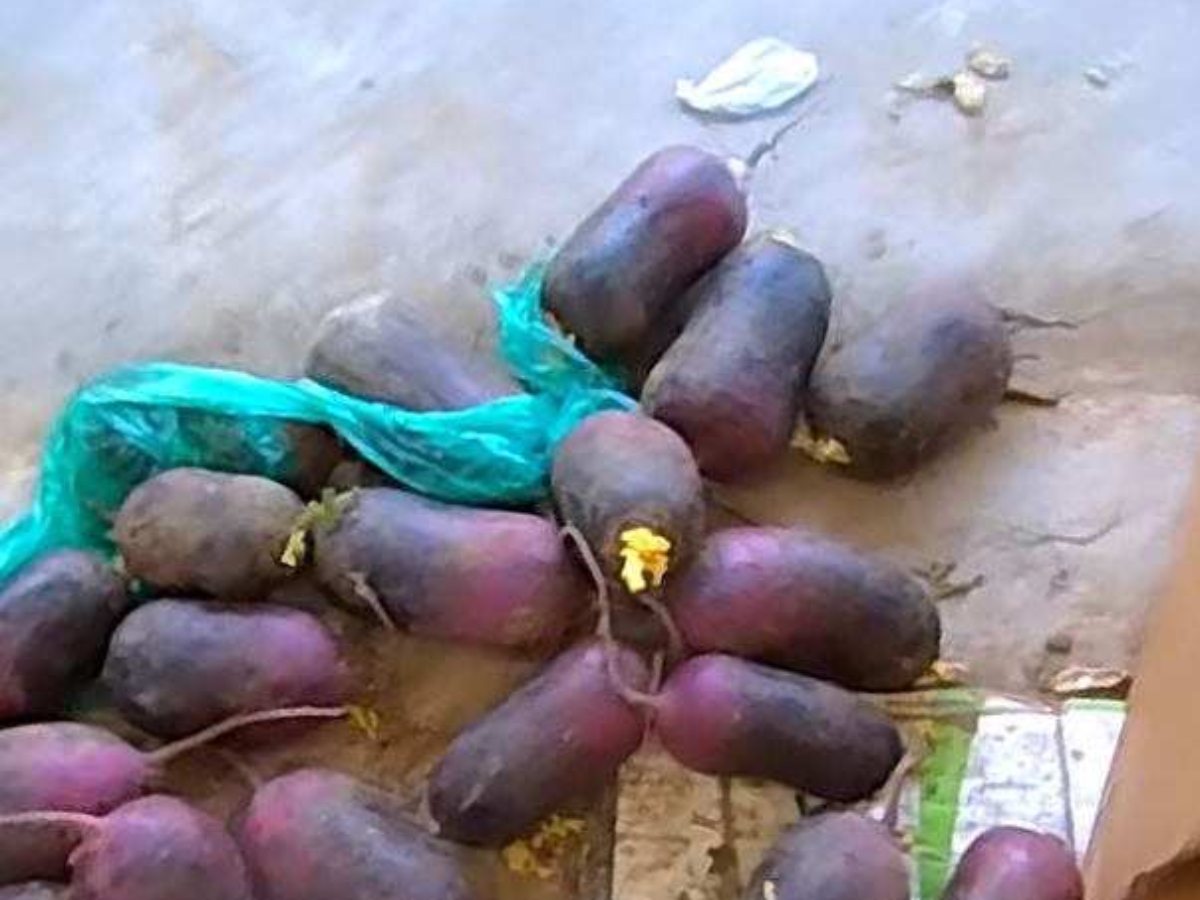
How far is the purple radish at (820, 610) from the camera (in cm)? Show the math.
Opposite edges: (665, 590), (940, 649)
Real span ≈ 12.8 cm
Span in the image = √((940 − 665)² + (649 − 590)²) = 281 px
Focal length ≈ 1370 px
Distance from the camera = focal length × real span / span in the image = 1370 × 12.8 / 281 = 62.4 cm
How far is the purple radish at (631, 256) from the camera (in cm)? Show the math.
Opposite edges: (727, 161), (571, 338)
Real span ≈ 11.9 cm
Span in the image = √((727 − 571)² + (338 − 161)²) = 236 px
Distance from the camera = focal length × real span / span in the image = 1370 × 11.9 / 236 = 69.1 cm
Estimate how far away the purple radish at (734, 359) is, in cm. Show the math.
Opposite edges: (819, 261), (698, 466)
Real span ≈ 11.7 cm
Span in the image = √((819 − 698)² + (466 − 261)²) = 238 px
Distance from the camera = focal length × real span / span in the image = 1370 × 11.7 / 238 = 67.3 cm
